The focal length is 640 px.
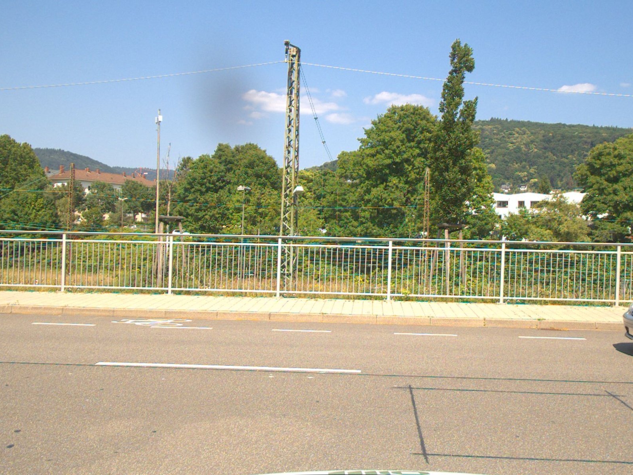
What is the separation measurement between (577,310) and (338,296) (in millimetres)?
5197

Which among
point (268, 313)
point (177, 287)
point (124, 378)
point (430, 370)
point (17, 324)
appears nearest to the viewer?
point (124, 378)

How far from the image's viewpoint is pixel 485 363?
7.53 m

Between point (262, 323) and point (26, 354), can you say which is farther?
point (262, 323)

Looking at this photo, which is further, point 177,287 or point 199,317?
point 177,287

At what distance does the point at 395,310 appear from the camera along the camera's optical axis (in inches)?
485

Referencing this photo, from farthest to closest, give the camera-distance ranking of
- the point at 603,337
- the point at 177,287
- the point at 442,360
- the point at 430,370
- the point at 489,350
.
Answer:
the point at 177,287 → the point at 603,337 → the point at 489,350 → the point at 442,360 → the point at 430,370

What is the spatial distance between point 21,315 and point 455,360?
8.40m

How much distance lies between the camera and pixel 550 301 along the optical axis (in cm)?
1368

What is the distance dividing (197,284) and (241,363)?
858 centimetres

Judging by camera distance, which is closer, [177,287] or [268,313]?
[268,313]

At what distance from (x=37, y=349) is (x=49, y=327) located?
2067 millimetres

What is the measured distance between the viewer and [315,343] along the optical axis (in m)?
9.08

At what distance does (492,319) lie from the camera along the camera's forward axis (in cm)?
1167

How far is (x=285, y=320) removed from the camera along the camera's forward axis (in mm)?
12015

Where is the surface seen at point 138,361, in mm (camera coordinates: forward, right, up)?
(7578, -2079, -1380)

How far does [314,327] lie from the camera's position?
1073 cm

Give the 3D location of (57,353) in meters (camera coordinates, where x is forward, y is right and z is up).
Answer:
(8.07, -3.20, -1.36)

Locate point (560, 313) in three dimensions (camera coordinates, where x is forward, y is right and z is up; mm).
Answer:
(12148, 4713, -1398)

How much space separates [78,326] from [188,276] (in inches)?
161

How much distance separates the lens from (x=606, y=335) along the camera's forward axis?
10.2 meters

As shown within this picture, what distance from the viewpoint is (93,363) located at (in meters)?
7.36

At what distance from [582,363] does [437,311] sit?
472 cm
